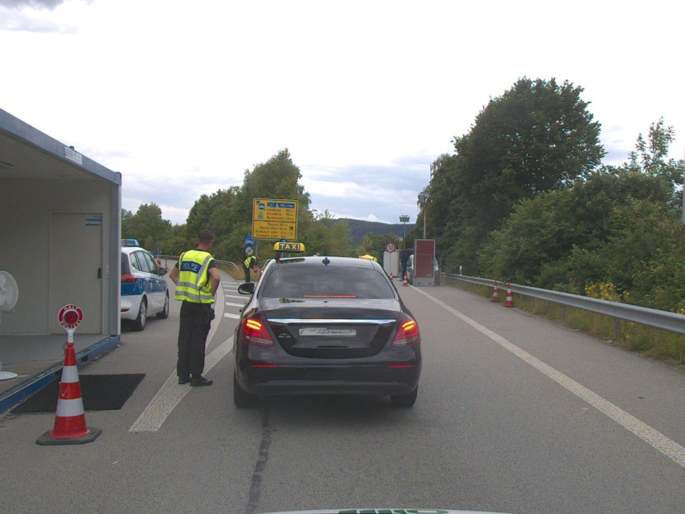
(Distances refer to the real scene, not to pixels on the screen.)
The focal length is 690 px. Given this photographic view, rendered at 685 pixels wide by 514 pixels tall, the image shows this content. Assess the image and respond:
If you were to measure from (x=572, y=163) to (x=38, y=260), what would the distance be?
33.8 metres

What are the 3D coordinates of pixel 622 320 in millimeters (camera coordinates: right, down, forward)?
(5579, 1201, 13678)

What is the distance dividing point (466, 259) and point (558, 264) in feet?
76.1

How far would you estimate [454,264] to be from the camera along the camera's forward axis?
47605mm

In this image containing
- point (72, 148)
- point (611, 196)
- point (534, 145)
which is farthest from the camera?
point (534, 145)

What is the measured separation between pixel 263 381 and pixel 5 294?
134 inches

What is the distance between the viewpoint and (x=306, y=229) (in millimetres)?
62249

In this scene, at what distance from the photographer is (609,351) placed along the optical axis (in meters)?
11.8

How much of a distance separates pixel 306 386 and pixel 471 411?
6.26 ft

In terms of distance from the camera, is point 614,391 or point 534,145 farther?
point 534,145

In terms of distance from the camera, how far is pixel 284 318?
607 centimetres

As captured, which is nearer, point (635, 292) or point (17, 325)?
point (17, 325)

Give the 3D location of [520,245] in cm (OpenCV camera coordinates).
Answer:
(638, -39, 2463)

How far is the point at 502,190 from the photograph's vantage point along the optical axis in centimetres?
4043

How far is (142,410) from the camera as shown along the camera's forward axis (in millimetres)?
7068

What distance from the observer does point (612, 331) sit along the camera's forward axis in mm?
13795

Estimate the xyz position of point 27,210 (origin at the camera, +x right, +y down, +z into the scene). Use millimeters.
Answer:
(-5303, -751, 11743)

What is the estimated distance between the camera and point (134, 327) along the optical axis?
13.7 meters

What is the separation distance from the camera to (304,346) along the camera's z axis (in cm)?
595

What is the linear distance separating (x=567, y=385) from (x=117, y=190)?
784 centimetres

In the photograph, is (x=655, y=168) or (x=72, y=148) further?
(x=655, y=168)

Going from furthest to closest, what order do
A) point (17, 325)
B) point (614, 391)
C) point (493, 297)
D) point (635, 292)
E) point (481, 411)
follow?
point (493, 297), point (635, 292), point (17, 325), point (614, 391), point (481, 411)

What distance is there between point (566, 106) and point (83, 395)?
4072 cm
